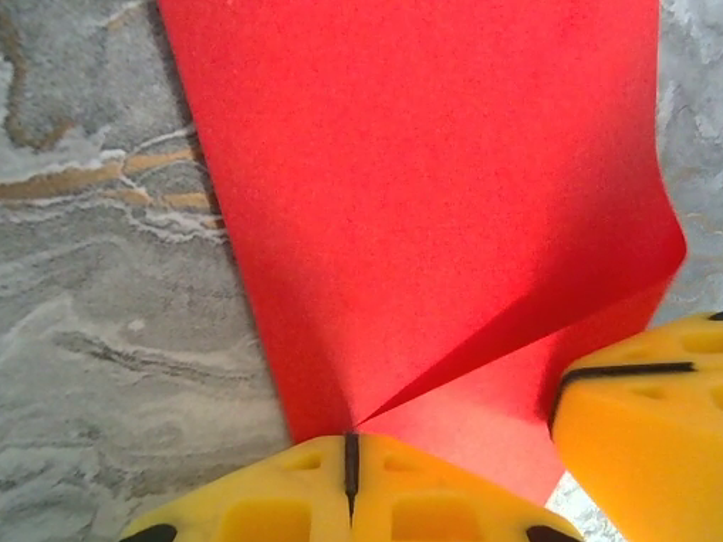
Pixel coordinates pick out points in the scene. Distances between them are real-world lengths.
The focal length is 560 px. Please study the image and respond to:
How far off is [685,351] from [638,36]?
0.202ft

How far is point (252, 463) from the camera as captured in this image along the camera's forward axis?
8.5 centimetres

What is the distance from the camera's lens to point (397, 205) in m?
0.085

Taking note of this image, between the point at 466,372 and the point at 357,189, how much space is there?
0.044 meters

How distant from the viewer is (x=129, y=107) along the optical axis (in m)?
0.061

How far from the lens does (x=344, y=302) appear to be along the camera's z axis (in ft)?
0.277

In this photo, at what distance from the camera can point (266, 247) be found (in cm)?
7.4

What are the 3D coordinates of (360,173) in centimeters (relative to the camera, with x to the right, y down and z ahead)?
(0.0, -1.4, 7.9)

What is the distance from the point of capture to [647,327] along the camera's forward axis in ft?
0.471

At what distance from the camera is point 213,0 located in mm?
61

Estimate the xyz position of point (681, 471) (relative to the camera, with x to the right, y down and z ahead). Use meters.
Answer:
(0.048, 0.030, 0.085)

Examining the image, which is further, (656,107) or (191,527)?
(656,107)

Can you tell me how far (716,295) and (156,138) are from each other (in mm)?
161

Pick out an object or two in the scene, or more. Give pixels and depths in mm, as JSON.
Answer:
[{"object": "paper", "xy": [419, 131], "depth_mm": 83}]

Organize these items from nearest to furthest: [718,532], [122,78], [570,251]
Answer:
[122,78] → [718,532] → [570,251]

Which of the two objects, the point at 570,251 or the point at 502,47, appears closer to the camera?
the point at 502,47

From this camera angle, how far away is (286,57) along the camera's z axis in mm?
68

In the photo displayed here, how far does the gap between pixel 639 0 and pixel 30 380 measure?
119mm
